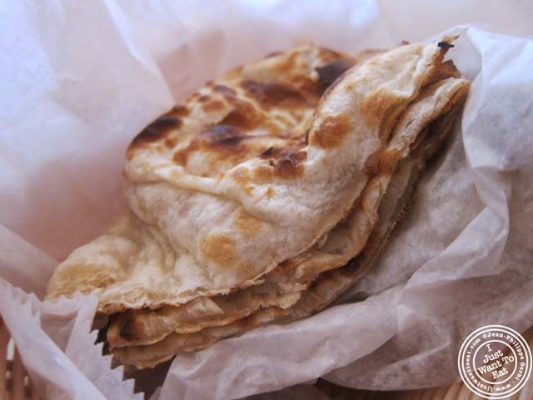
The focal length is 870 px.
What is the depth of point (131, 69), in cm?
42.1
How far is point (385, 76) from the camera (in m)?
0.318
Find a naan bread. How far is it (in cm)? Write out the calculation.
Location: (246, 177)
Edges: (47, 297), (433, 44)
Apparent size = √((433 - 47)² + (297 - 44)²) = 462 px
Actual size ≈ 17.5 cm
Depth = focal length · actual size / apparent size = 870 · 17.5 / 462 = 33.0 cm
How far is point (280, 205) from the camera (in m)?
0.311
